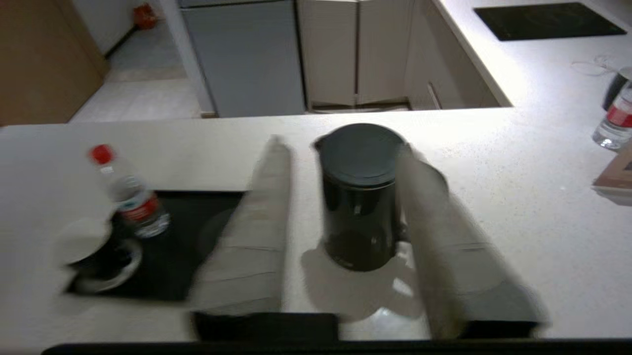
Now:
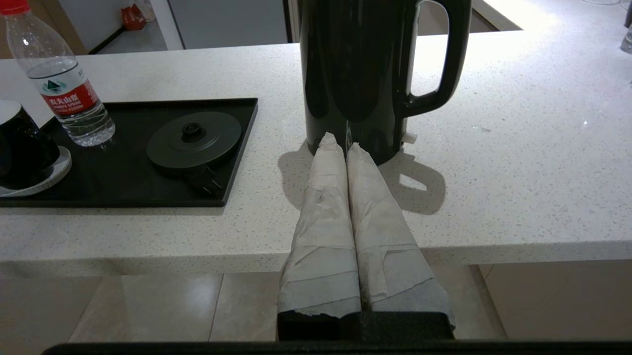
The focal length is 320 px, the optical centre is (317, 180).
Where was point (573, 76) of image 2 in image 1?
[546, 171]
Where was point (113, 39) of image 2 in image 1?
[127, 39]
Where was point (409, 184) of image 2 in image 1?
[400, 288]
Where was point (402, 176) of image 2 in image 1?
[396, 280]
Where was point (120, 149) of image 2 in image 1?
[175, 240]
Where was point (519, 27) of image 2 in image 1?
[510, 103]
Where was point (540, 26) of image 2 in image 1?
[528, 103]
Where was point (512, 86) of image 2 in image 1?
[494, 181]
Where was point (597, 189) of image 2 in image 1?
[543, 299]
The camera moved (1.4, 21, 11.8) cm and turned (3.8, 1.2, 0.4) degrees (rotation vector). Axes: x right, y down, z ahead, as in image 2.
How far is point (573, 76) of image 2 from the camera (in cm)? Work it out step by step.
In image 1: (546, 171)
Lens distortion: small
With the camera's turn undone = (546, 171) rotated by (-3.8, -1.2, -0.4) degrees = (536, 191)
Disparity in y = 191 - 76 = 115 px
Pixels from centre = 191 - 180 = 11 px
Depth = (focal length · move down - pixels from centre · move ahead) / disparity = (320 · 21 - 11 · 11.8) / 115 = (6720 - 129.8) / 115 = 6590.2 / 115 = 57.3 cm
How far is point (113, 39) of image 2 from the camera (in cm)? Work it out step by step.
In image 1: (127, 39)
Lens distortion: small
With the camera's turn undone = (127, 39) rotated by (-3.8, -1.2, -0.4) degrees = (122, 63)
Disparity in y = 63 - 39 = 24 px
Pixels from centre = 63 - 180 = -117 px
Depth = (focal length · move down - pixels from centre · move ahead) / disparity = (320 · 21 - (-117) · 11.8) / 24 = (6720 - (-1380.6)) / 24 = 8100.6 / 24 = 337.5 cm
